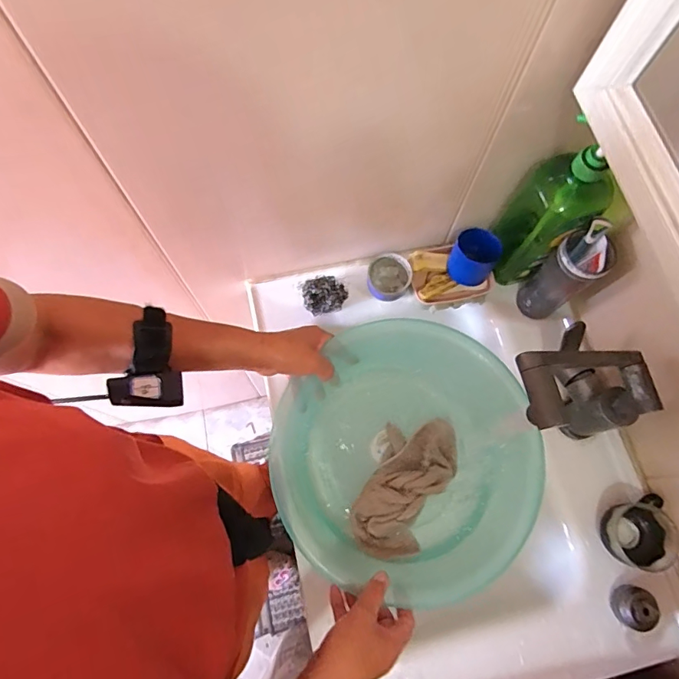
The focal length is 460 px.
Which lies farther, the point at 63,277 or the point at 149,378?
the point at 63,277

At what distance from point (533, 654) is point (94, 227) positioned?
0.73 m

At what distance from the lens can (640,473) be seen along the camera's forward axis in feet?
2.02

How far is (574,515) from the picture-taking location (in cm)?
63.8

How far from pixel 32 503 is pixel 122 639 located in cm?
8.7

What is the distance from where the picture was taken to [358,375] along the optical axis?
63.4 centimetres

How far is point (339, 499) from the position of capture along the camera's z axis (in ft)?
1.97

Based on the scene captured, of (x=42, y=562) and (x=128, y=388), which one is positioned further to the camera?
(x=128, y=388)

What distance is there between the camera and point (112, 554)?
250mm

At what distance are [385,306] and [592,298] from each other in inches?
11.55

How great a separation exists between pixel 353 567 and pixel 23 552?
0.41 metres

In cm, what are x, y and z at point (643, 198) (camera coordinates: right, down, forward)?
(26.1, -12.2, 39.1)

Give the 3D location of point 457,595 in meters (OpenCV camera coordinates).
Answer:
(0.129, 0.279, 0.496)

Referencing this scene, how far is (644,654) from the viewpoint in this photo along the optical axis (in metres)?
0.55

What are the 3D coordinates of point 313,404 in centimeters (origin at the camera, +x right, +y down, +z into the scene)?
(-3.4, 8.7, 61.3)

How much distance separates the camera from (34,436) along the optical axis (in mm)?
239

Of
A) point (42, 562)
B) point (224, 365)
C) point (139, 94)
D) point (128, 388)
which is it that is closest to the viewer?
point (42, 562)

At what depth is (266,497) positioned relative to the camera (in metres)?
1.03

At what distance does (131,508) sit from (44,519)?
0.06 metres

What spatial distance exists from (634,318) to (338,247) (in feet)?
1.34

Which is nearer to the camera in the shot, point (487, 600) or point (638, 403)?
point (638, 403)

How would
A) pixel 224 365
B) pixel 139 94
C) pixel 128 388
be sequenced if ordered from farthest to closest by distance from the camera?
pixel 224 365
pixel 128 388
pixel 139 94

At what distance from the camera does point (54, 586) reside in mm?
215
